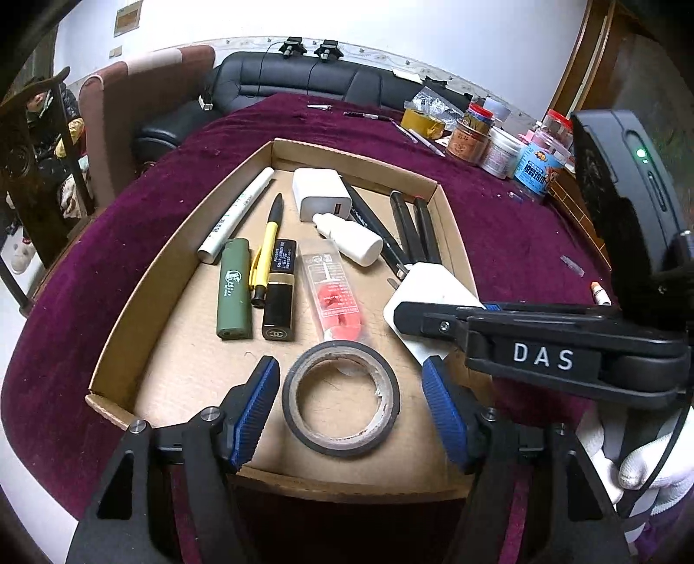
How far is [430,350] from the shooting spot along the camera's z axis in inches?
5.55

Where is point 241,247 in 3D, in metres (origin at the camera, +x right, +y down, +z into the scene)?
(-0.075, -0.032, 0.176)

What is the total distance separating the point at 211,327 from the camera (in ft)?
0.480

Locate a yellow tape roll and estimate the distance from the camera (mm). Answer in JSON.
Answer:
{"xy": [423, 124], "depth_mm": 505}

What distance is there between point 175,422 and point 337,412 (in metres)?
0.090

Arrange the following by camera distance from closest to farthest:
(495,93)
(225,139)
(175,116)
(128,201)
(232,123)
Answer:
1. (128,201)
2. (225,139)
3. (232,123)
4. (175,116)
5. (495,93)

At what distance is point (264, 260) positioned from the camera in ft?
0.574

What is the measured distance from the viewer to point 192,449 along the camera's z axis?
5.5 cm

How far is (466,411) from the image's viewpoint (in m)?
0.076

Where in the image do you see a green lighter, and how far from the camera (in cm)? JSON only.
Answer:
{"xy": [234, 291], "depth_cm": 15.2}

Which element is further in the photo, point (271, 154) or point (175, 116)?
point (175, 116)

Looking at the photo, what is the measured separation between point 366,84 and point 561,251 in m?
1.299

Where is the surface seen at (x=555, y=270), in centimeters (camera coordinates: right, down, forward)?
(31.1, -3.5, 31.1)

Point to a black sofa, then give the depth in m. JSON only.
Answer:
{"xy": [325, 83], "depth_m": 1.085}

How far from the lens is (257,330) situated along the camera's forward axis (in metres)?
0.153

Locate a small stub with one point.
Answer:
[601,295]

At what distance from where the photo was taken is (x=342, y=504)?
0.105m

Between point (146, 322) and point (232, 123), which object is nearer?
point (146, 322)

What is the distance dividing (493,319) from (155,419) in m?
0.168

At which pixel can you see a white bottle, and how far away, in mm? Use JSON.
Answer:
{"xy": [351, 239], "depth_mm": 192}

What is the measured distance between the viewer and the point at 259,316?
0.524 ft

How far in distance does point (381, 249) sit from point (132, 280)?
0.628 ft

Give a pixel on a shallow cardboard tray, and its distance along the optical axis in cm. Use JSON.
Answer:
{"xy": [355, 160], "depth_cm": 26.4}
